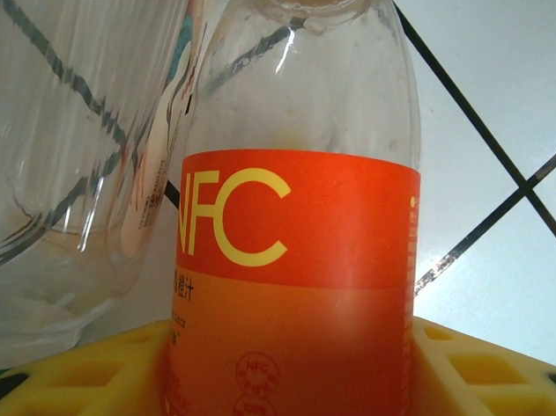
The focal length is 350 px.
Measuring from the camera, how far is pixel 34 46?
10.7 centimetres

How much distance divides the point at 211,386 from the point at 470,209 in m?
0.11

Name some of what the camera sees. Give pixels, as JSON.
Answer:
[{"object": "clear bottle", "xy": [69, 156]}]

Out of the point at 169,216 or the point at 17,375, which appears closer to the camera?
the point at 17,375

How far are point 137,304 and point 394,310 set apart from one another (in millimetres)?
83

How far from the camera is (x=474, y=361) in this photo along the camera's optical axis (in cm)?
7.1

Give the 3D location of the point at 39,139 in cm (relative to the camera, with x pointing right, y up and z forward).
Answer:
(-7.5, 2.1, 10.8)

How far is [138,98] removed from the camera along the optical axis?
11.1 cm

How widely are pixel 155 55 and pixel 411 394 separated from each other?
0.392 feet

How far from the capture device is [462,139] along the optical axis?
0.13m

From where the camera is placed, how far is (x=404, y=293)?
0.07m

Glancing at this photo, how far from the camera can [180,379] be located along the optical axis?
0.07m

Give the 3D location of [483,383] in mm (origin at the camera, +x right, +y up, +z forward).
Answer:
(42, -36, 71)

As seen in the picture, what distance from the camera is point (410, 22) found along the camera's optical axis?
0.400 feet

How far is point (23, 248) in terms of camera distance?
0.11 metres

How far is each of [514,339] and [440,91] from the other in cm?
9.7

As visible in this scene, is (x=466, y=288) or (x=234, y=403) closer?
(x=234, y=403)

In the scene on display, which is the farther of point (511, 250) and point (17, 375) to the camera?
point (511, 250)
